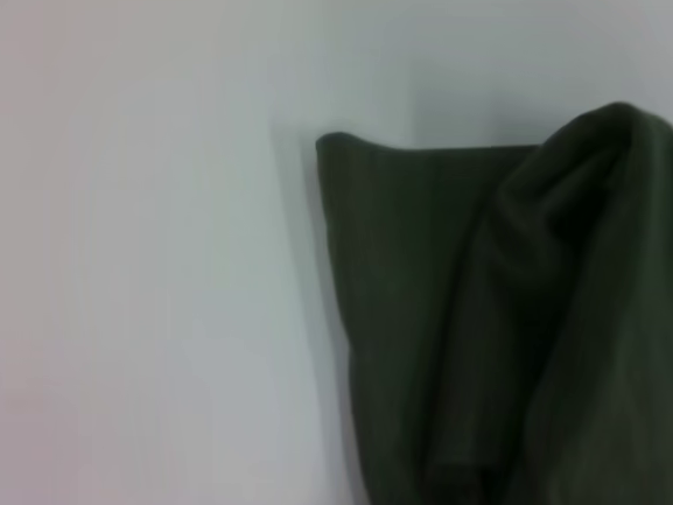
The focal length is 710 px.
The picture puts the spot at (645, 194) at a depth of 0.20 metres.
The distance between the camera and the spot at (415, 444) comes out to 0.20 metres.
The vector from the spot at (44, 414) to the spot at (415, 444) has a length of 0.10 metres.
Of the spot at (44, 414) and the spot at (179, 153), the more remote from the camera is the spot at (179, 153).
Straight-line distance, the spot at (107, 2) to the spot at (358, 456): 0.15 metres.
